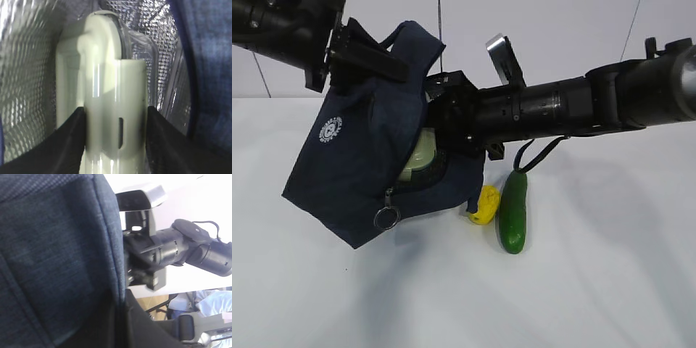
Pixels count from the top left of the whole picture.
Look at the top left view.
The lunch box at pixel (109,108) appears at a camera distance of 9.6 centimeters.
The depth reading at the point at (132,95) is 9.4 centimeters.
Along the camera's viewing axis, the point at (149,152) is 11.0 centimeters out.
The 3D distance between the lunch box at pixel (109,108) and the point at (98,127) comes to 1.3 centimeters.
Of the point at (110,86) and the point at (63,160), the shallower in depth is the point at (63,160).
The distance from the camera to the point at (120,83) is 9.3 centimeters.
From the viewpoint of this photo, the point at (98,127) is 10.0 centimeters away.
